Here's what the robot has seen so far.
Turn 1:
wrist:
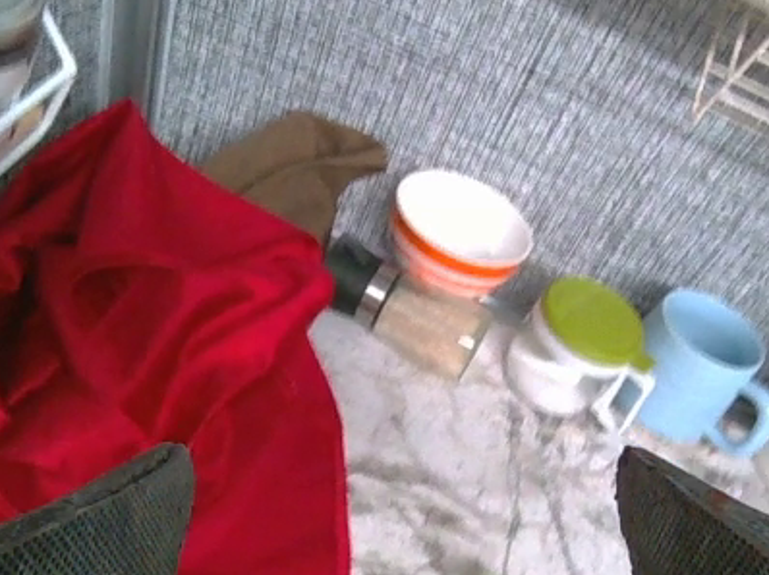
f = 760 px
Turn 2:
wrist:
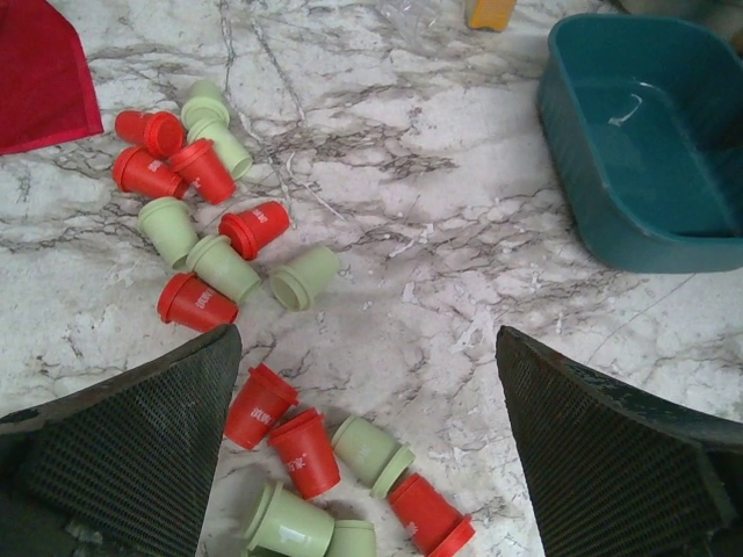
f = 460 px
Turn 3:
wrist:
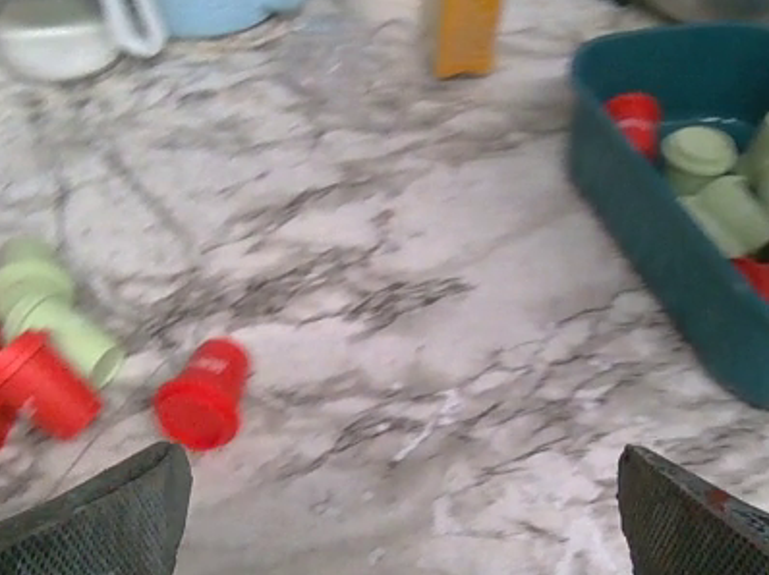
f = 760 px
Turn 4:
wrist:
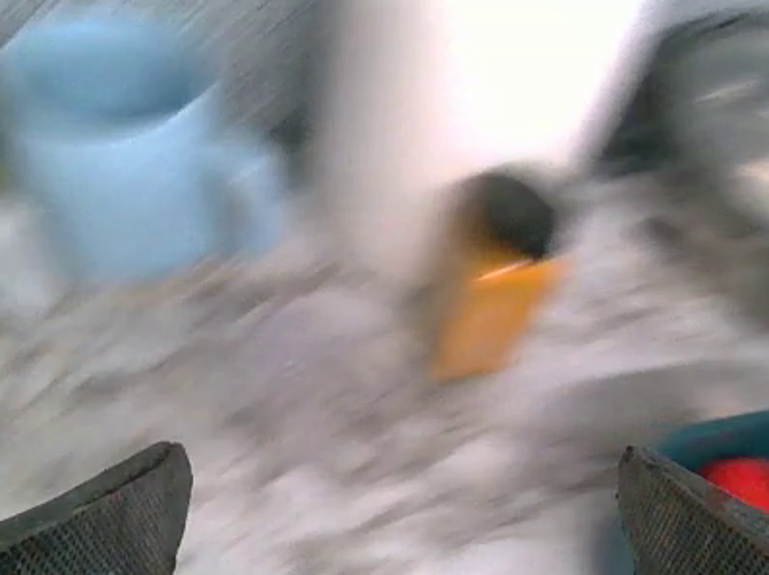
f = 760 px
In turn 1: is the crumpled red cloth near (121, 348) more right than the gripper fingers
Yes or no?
no

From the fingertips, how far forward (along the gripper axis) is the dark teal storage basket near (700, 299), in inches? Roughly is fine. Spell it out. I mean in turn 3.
six inches

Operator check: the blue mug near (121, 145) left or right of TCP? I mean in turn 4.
left

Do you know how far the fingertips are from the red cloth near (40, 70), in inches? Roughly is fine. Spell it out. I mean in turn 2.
sixteen inches

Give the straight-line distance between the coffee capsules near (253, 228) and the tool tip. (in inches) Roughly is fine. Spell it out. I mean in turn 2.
seven inches

